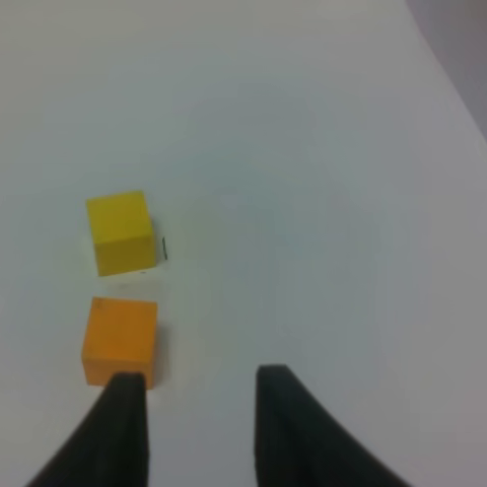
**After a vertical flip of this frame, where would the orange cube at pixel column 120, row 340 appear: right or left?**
left

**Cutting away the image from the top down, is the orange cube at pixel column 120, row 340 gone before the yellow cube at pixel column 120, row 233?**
no

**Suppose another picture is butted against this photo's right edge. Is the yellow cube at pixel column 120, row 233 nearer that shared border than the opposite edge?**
no

